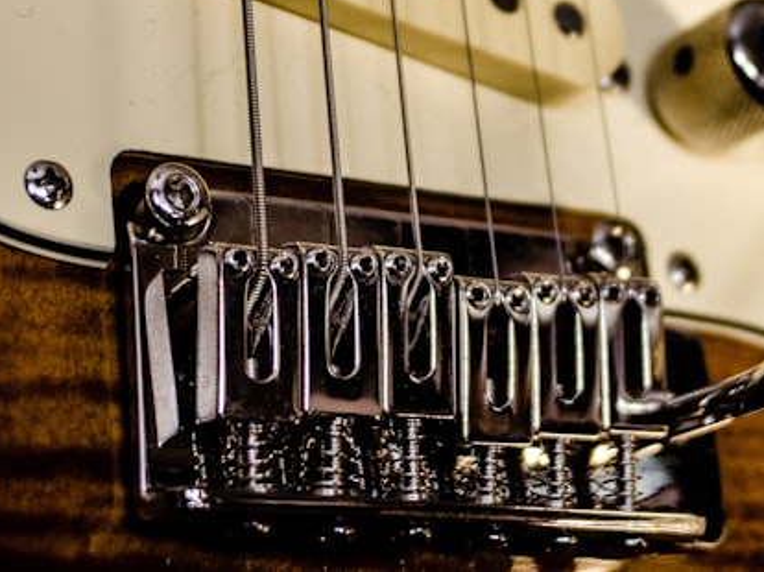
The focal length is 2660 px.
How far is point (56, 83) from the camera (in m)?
0.318
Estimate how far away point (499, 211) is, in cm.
34.6
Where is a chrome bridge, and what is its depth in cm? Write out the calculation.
Location: (397, 371)
Edges: (131, 305), (713, 449)
Apparent size = sqrt((713 - 131)**2 + (449 - 305)**2) = 600 px
True size ~ 7.2 cm
Depth = focal length * true size / apparent size = 2660 * 7.2 / 600 = 31.9 cm
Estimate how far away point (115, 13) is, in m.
0.327
